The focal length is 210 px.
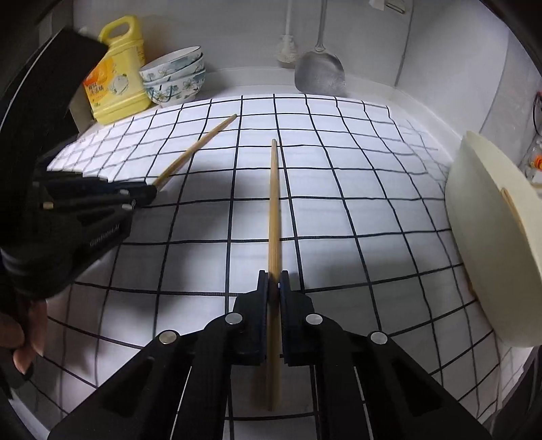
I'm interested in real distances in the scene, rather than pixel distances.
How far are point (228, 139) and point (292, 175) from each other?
0.092 m

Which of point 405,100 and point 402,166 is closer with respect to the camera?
point 402,166

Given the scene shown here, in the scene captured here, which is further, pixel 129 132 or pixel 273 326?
pixel 129 132

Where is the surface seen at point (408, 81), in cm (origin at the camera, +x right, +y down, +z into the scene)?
(31.7, -34.9, 30.8)

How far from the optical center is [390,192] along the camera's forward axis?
7.02 inches

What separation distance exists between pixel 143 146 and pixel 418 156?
1.222ft

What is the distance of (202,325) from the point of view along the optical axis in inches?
4.32

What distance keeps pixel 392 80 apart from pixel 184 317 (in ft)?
1.935

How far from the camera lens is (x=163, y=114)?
254mm

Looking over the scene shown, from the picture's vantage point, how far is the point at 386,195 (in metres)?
0.177

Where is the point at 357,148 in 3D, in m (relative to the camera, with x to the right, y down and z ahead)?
(0.100, -0.096, 0.216)

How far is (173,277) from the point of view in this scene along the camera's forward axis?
4.97 inches

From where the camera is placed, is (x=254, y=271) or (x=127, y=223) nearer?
(x=127, y=223)

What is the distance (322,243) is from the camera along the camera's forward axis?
0.146m

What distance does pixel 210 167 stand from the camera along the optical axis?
190 millimetres

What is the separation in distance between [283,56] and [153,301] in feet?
1.449

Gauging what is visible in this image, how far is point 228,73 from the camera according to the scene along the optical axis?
0.328 m

